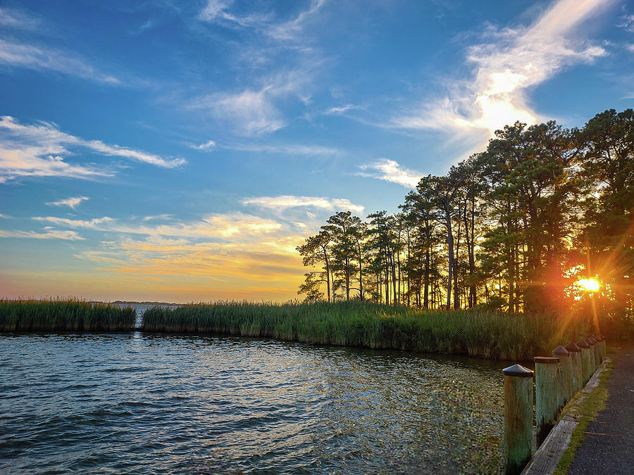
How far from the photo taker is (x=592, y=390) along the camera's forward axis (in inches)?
297

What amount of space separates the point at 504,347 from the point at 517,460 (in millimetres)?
14155

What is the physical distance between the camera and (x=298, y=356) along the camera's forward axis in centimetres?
1773

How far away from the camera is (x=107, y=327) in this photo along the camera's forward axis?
27.9 metres

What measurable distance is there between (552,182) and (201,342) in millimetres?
27778

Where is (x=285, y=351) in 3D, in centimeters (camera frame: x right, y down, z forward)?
(-172, 628, 1948)

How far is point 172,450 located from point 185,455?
15.7 inches

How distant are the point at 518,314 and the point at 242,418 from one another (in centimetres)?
1769

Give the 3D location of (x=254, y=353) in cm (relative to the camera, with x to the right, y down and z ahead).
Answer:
(-325, 606, 1848)

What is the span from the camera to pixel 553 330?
16.9m

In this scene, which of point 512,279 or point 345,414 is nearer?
point 345,414

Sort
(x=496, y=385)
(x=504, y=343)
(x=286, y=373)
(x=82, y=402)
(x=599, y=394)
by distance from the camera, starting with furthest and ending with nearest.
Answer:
(x=504, y=343) → (x=286, y=373) → (x=496, y=385) → (x=82, y=402) → (x=599, y=394)

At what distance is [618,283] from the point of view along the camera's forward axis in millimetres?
21203

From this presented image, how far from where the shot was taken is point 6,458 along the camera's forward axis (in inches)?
235

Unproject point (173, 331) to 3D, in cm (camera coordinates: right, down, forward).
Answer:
(-1169, 764, 2889)

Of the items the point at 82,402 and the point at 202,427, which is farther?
the point at 82,402

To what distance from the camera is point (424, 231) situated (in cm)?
4112

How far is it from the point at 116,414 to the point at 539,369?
8.98 meters

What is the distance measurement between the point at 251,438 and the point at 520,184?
2584 cm

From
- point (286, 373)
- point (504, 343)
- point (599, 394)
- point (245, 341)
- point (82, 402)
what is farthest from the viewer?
point (245, 341)

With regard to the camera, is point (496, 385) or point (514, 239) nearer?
point (496, 385)

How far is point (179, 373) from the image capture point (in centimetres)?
1334

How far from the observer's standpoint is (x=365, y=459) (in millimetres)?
5996
